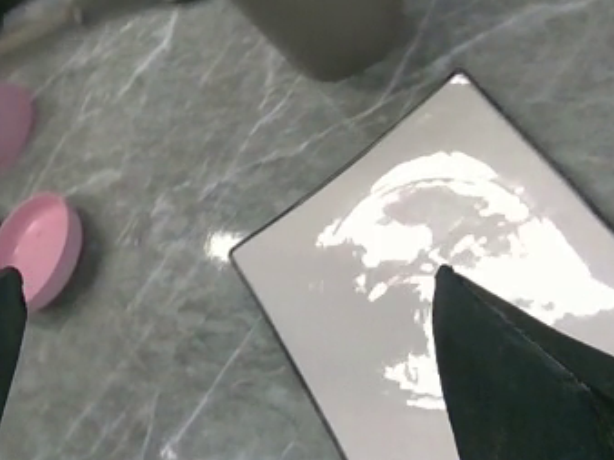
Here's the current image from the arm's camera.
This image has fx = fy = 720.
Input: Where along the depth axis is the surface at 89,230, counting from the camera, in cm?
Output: Approximately 63cm
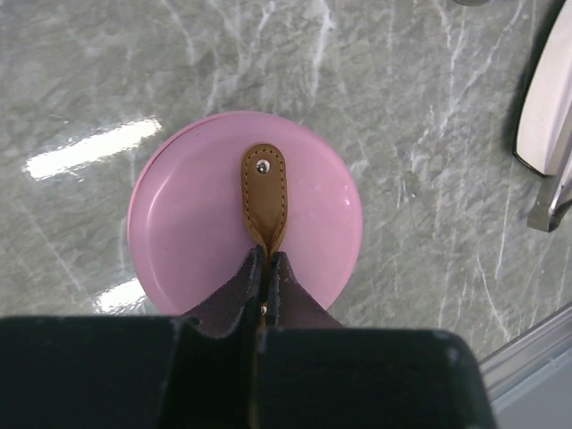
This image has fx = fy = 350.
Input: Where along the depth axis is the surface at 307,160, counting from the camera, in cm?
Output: Approximately 15cm
